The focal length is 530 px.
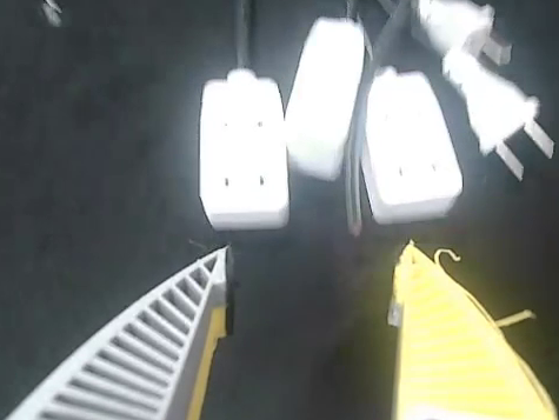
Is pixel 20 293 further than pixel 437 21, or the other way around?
pixel 437 21

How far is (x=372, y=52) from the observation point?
20.6 centimetres

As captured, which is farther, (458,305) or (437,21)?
(437,21)

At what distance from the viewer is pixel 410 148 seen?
185mm

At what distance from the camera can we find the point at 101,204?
0.654 ft

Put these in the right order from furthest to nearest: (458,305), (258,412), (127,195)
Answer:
(127,195), (258,412), (458,305)

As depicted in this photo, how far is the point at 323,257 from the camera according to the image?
194 mm

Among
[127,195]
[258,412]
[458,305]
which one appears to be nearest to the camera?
[458,305]

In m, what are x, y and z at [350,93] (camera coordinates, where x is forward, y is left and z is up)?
(0.182, -0.024, 0.040)

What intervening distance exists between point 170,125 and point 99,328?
8.0 cm

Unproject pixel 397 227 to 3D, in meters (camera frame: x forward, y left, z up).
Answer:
(0.198, -0.044, -0.006)

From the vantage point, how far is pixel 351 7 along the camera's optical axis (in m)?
0.23

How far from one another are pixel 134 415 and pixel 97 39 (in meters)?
0.18

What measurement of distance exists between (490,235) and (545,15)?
4.18 inches

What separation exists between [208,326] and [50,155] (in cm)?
12.8

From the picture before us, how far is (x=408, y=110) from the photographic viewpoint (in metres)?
0.19

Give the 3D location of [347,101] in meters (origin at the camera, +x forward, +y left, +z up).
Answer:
(0.181, -0.023, 0.037)

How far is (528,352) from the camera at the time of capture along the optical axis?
0.18 m

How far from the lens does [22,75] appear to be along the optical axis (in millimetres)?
214

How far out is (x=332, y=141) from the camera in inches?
6.99

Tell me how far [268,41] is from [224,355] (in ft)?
0.41

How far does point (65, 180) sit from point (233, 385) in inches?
3.83
